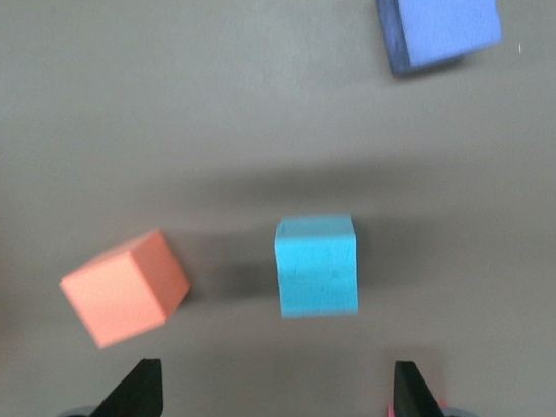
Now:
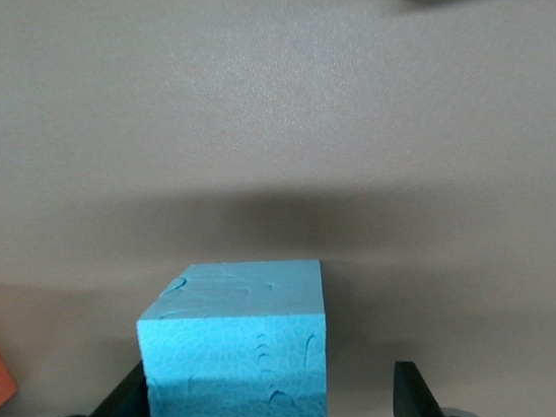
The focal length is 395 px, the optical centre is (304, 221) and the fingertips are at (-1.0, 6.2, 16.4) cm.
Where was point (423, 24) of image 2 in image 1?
[405, 89]
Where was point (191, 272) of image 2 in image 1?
[286, 222]
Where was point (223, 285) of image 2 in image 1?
[304, 226]
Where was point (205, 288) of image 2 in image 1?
[297, 227]
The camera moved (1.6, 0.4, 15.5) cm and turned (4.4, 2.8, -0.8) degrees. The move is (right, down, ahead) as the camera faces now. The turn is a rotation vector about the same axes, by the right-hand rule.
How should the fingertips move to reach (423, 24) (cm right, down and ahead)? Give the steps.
Match in image 1: (405, 89)
Lens distortion: small
Corrected for the turn = (405, 89) rotated by (-4.4, -2.8, 0.8) degrees = (384, 124)
Disparity in y = 124 - 24 = 100 px
Pixels from centre = 124 - 221 = -97 px
Depth = (focal length * move down - pixels from centre * move ahead) / disparity = (395 * 0.4 - (-97) * 15.5) / 100 = (158 - (-1503.5)) / 100 = 1661.5 / 100 = 16.6 cm
Right of the camera ~ 5.1 cm
Down from the camera ~ -8.4 cm
Offset = (right, down, depth) - fingertips = (5.1, -8.4, 16.6) - (-1.0, 6.2, 16.4) = (6.1, -14.6, 0.2) cm
Would closing now pinch that exact spot? no
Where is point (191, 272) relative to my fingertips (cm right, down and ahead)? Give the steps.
Match in image 1: (286, 222)
Lens distortion: small
Corrected for the turn = (286, 222) rotated by (-4.4, -2.8, 0.8) degrees = (266, 252)
Disparity in x = 266 - 191 = 75 px
Pixels from centre = 266 - 304 = -38 px
Depth = (focal length * move right - pixels from centre * move ahead) / disparity = (395 * 1.6 - (-38) * 15.5) / 75 = (632 - (-589)) / 75 = 1221 / 75 = 16.3 cm
Right of the camera = (x - centre x) * depth / focal length = (191 - 304) * 16.3 / 395 = -4.7 cm
Down from the camera = (y - centre y) * depth / focal length = (272 - 221) * 16.3 / 395 = 2.1 cm
Offset = (right, down, depth) - fingertips = (-4.7, 2.1, 16.3) - (-1.0, 6.2, 16.4) = (-3.7, -4.1, -0.1) cm
Would closing now pinch that exact spot? no
